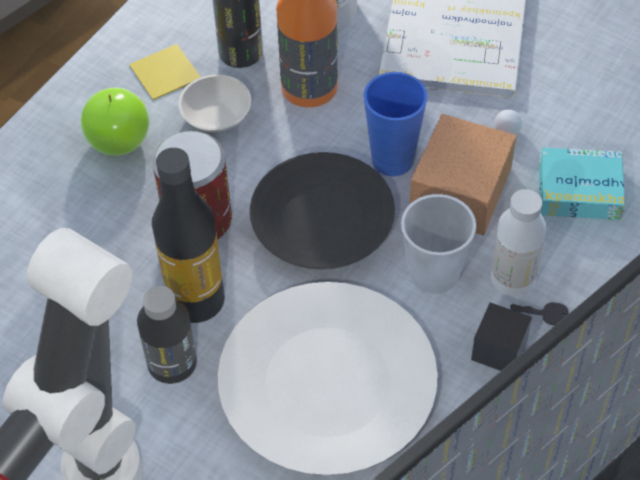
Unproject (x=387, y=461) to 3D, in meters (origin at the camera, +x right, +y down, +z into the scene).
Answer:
(0.065, 0.212, 1.326)

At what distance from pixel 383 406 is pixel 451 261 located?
0.520ft

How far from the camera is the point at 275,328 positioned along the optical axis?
1.402m

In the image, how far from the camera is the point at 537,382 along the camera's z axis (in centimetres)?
89.1

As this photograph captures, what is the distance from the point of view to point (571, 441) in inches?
41.52

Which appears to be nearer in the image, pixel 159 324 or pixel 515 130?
pixel 159 324

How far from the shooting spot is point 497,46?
1.611 m

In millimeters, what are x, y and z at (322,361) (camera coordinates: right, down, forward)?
(2, 122, 1386)

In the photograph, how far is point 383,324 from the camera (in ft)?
4.595

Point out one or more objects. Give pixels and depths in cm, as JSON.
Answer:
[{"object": "tile", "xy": [164, 71], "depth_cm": 161.5}, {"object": "cup", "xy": [437, 233], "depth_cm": 143.7}]

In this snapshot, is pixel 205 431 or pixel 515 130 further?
pixel 515 130

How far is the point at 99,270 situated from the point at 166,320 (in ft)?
0.802

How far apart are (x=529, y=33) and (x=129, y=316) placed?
591 mm

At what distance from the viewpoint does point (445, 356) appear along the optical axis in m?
1.391

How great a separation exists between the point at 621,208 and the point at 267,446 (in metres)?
0.459

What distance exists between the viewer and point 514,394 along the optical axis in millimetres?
872

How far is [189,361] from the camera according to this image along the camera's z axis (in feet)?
4.476

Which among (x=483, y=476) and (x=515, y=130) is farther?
(x=515, y=130)
